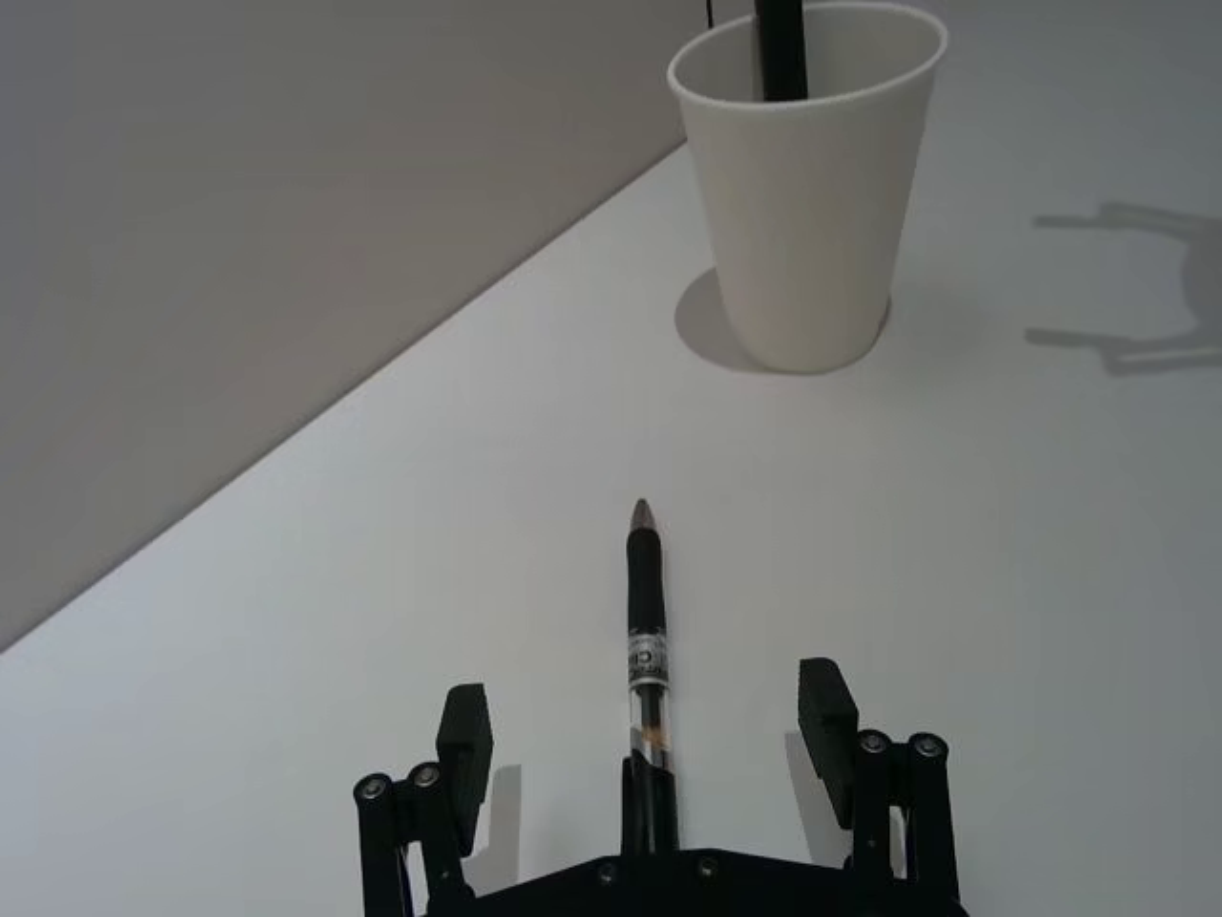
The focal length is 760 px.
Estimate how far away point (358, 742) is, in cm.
21.5
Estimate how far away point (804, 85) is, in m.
0.27
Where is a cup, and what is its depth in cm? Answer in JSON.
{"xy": [806, 191], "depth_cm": 24.0}
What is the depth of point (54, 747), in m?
0.23
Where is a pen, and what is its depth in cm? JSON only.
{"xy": [648, 619], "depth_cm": 21.5}
